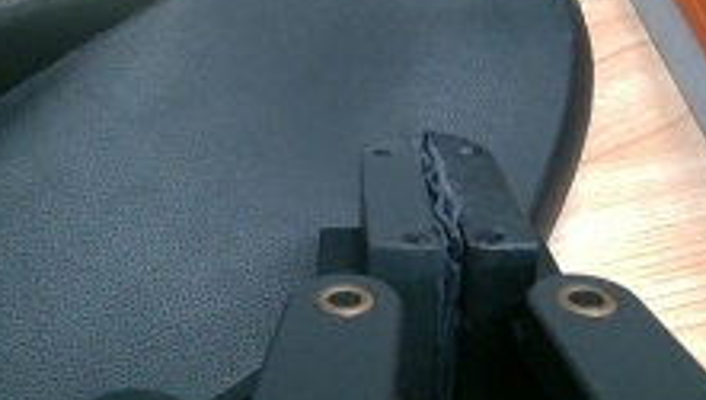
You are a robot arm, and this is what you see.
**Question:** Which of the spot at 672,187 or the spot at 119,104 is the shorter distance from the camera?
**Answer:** the spot at 119,104

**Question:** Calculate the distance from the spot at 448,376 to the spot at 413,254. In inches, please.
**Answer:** 0.7 inches

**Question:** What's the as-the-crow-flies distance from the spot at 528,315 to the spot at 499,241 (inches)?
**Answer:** 0.4 inches

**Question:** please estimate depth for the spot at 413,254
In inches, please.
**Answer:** 3.1 inches

